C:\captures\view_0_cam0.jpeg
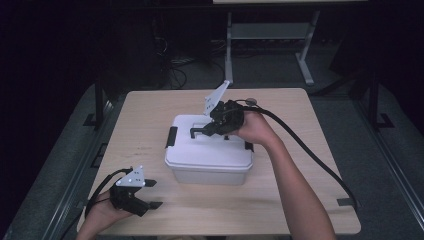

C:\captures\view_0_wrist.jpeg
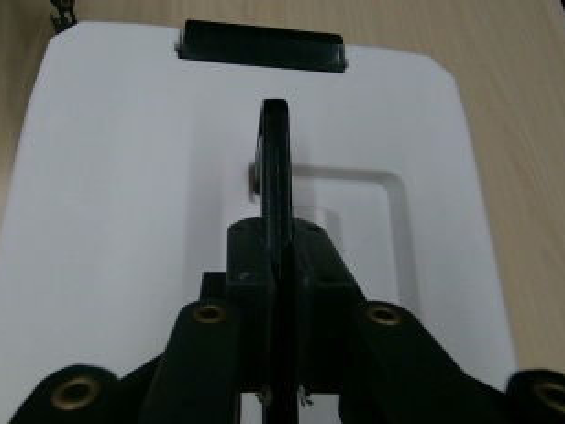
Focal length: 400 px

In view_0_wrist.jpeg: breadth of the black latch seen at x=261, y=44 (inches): 0.5
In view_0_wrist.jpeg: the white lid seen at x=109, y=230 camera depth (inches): 4.4
